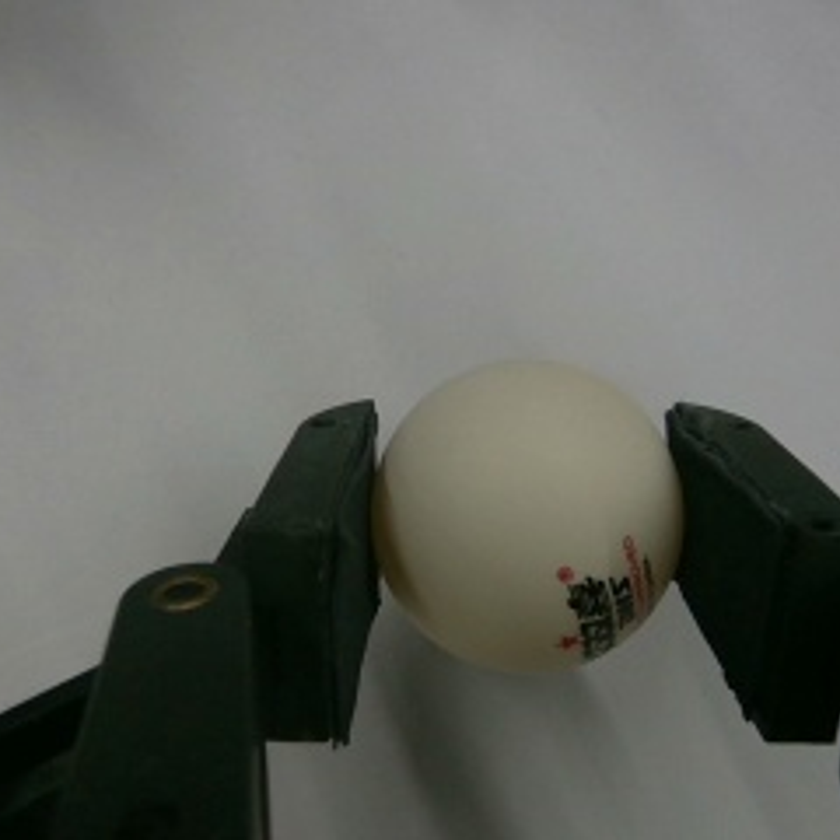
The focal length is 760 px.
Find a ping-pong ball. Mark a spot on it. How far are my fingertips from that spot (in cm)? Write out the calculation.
Where the fingertips would meet: pixel (521, 463), depth ≈ 11.2 cm
Ping-pong ball: pixel (526, 481), depth ≈ 7.1 cm
Forward = object depth − fingertip depth = 7.1 − 11.2 = -4.1 cm
Right of the fingertips ≈ -0.3 cm
Down from the fingertips ≈ -0.1 cm
Straight-line distance = √(forward² + right² + down²) = √((-4.1)² + (-0.3)² + (-0.1)²) = 4.1 cm
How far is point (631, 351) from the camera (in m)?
0.15
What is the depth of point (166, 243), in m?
0.15
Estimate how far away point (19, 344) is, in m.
0.14
